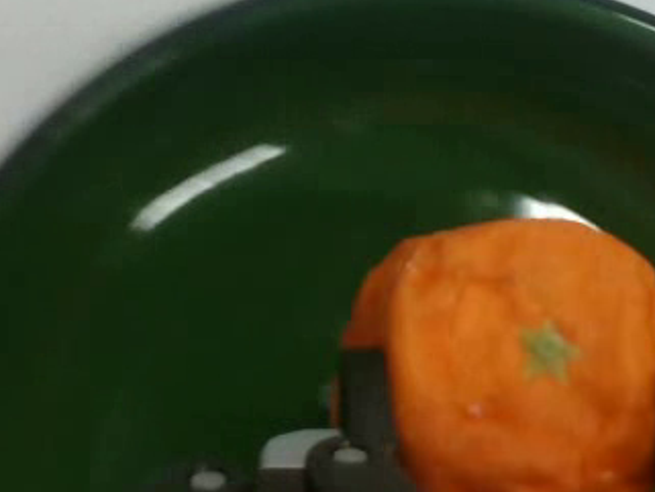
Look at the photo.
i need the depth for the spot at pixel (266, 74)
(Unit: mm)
roughly 280 millimetres
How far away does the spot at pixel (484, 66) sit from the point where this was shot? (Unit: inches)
roughly 11.2 inches
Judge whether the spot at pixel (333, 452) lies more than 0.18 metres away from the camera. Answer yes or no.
no
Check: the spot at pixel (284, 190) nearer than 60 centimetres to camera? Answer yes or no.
yes
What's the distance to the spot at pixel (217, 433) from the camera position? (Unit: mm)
roughly 273 millimetres
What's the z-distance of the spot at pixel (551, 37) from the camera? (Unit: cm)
roughly 27.5 centimetres
